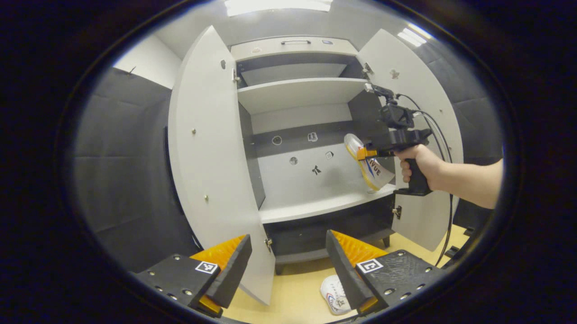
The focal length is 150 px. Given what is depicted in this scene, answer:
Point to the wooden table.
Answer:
(288,301)

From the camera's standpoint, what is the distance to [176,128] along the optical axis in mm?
121

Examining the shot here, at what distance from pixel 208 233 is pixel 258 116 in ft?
1.938

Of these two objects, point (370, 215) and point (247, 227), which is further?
point (370, 215)

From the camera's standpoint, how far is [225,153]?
0.259 metres

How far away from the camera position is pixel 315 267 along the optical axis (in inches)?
15.81

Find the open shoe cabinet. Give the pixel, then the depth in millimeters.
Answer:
(293,92), 475 millimeters

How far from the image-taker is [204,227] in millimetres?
140

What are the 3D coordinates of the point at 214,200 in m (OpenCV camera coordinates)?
(-0.108, 0.061, 0.184)

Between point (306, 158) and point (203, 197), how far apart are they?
20.28 inches

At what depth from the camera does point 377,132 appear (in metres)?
0.459

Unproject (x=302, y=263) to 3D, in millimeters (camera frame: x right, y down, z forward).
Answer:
(55, 450, 446)

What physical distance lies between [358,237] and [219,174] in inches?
20.54

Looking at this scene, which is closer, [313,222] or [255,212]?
[255,212]

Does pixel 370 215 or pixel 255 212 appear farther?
pixel 370 215

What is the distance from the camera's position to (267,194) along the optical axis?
624 mm

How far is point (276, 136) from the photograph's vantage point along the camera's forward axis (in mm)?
623

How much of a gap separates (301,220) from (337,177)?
281 millimetres

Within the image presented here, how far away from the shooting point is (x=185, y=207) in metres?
0.124
